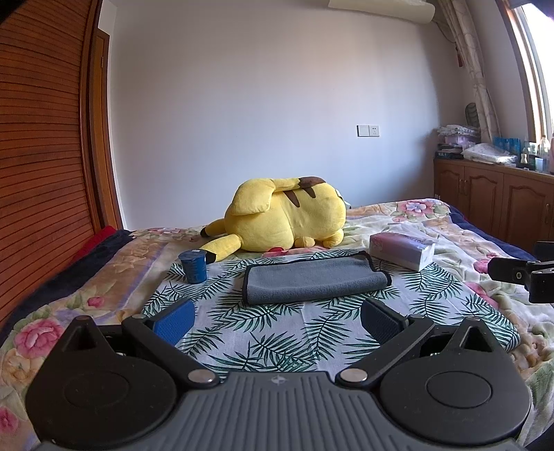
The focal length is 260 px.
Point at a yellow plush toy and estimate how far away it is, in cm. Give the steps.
Position in the image: (285, 213)
Endpoints: (267, 178), (275, 247)
Size in pixels = √((275 - 267)² + (247 - 178)²) = 69 px
Real size ≈ 20.9 cm
Depth = focal length × real size / size in pixels = 260 × 20.9 / 69 = 78.8 cm
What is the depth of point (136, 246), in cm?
77.6
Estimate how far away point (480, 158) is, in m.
1.180
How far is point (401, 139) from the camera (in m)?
1.637
